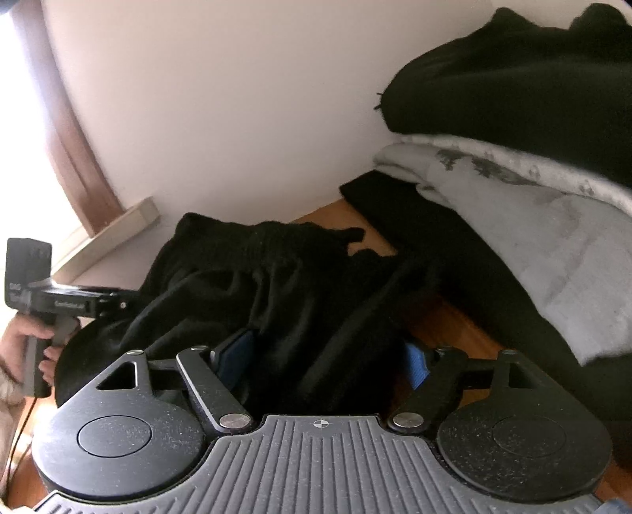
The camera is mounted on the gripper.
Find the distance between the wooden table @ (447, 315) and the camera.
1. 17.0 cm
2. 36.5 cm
1

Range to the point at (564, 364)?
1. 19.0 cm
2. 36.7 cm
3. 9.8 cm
3

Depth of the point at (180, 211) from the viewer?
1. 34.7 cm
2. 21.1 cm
1

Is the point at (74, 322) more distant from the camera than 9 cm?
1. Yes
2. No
1

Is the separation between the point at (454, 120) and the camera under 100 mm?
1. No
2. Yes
1

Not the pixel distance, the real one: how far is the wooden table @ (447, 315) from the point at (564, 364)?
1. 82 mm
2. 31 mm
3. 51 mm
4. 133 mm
1

